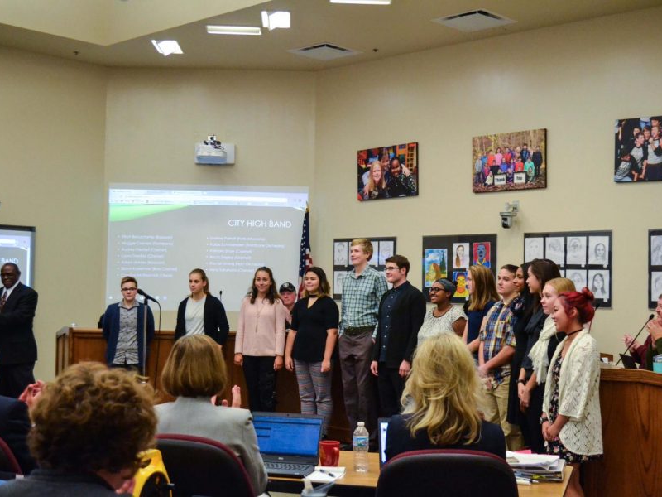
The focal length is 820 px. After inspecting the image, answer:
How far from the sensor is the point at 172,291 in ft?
31.9

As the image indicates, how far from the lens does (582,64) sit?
305 inches

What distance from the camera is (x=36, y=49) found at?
945 centimetres

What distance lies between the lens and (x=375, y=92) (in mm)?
9362

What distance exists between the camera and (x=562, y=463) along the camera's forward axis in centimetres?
322

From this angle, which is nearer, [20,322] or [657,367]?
[657,367]

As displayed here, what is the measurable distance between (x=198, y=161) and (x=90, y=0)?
2160 mm

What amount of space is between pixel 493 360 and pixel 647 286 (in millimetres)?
2281

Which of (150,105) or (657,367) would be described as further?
(150,105)

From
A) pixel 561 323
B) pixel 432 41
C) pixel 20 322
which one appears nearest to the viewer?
pixel 561 323

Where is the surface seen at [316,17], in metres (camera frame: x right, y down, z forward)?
(-0.14, -2.27, 8.05)

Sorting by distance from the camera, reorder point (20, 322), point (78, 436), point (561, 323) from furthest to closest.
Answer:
point (20, 322)
point (561, 323)
point (78, 436)

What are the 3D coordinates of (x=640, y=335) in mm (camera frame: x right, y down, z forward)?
(2674, 753, 7054)

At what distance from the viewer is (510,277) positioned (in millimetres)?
6017

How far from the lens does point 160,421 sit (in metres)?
2.90

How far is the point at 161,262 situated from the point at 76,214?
46.8 inches

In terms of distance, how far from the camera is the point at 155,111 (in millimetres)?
10046

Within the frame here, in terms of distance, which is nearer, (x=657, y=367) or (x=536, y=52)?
(x=657, y=367)

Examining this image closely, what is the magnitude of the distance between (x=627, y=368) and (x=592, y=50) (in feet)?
12.4

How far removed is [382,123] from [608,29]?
8.76ft

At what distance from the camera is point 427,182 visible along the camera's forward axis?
882 cm

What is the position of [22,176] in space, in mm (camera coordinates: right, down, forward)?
(-3559, -836, 9407)

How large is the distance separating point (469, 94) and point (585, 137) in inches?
55.6
